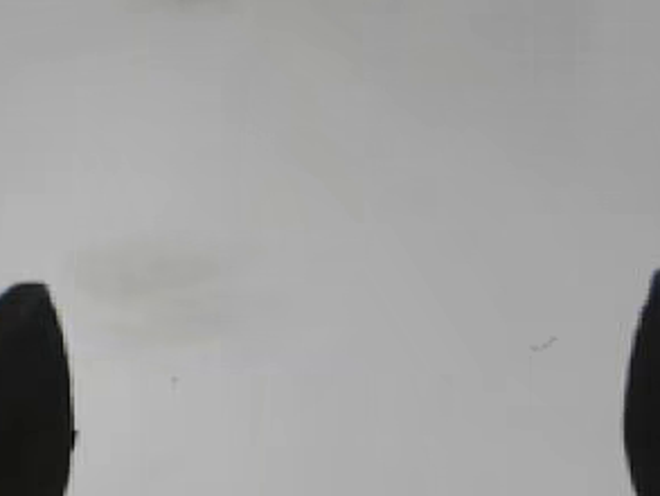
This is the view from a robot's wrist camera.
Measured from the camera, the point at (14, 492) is 10.7 centimeters away.
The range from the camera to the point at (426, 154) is 36.7 centimeters.
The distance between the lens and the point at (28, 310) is 11.2 centimeters.
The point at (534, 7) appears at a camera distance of 39.2 centimeters.
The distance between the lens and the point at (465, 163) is 36.6 centimeters.
